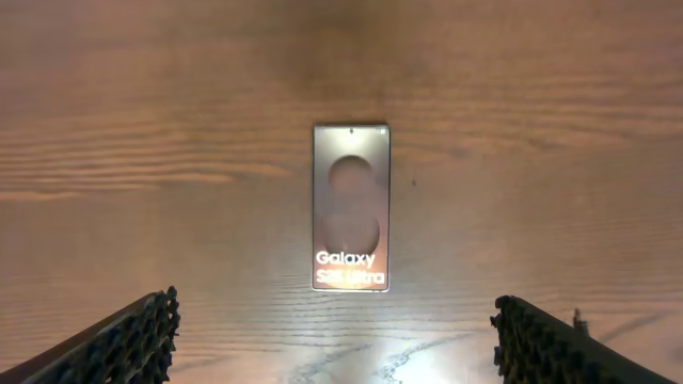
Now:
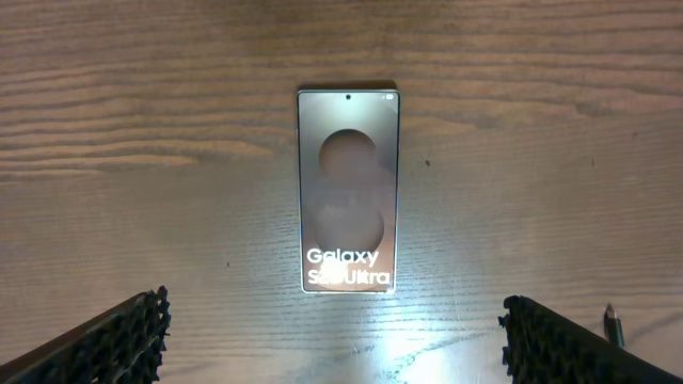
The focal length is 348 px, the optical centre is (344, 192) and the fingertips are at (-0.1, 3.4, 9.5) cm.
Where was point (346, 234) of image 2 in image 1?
[348, 239]
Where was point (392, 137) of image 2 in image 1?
[385, 161]
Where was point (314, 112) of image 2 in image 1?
[325, 142]
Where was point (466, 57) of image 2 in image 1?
[440, 103]
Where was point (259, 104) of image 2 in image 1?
[284, 136]
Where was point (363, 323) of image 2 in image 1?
[362, 322]
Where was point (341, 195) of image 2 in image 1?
[345, 207]
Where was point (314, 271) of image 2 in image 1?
[322, 271]
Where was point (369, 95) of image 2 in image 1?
[367, 129]
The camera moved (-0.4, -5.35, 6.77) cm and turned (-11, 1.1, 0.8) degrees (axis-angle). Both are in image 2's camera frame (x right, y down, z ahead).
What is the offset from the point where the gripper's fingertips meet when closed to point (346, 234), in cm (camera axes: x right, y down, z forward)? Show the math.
Match in image 1: (348, 239)
Lens distortion: small
Corrected for the turn = (348, 239) rotated by (11, -1.1, -0.8) degrees = (341, 172)
Disparity in y = 172 - 234 = -62 px
Pixels from centre = 172 - 192 = -20 px
Depth = (focal length * move down - pixels from centre * move ahead) / disparity = (348 * (-5.35) - (-20) * 6.77) / (-62) = (-1861.8 - (-135.4)) / (-62) = -1726.4 / (-62) = 27.8 cm
Right of the camera = (x - centre x) * depth / focal length = (346 - 344) * 27.8 / 348 = 0.2 cm
Down from the camera = (y - centre y) * depth / focal length = (234 - 192) * 27.8 / 348 = 3.4 cm
Offset = (right, down, depth) - fingertips = (0.2, 3.4, 27.8) - (-0.1, 3.4, 9.5) = (0.3, 0.0, 18.3) cm
Between the fingers? no
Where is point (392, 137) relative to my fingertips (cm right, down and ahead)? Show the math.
Match in image 1: (385, 161)
Lens distortion: small
Corrected for the turn = (385, 161) rotated by (11, -1.1, -0.8) degrees = (379, 91)
Disparity in y = 91 - 137 = -46 px
Pixels from centre = 91 - 192 = -101 px
Depth = (focal length * move down - pixels from centre * move ahead) / disparity = (348 * (-5.35) - (-101) * 6.77) / (-46) = (-1861.8 - (-683.77)) / (-46) = -1178.03 / (-46) = 25.6 cm
Right of the camera = (x - centre x) * depth / focal length = (392 - 344) * 25.6 / 348 = 3.5 cm
Down from the camera = (y - centre y) * depth / focal length = (137 - 192) * 25.6 / 348 = -4.0 cm
Offset = (right, down, depth) - fingertips = (3.5, -4.0, 25.6) - (-0.1, 3.4, 9.5) = (3.6, -7.4, 16.1) cm
Between the fingers? no
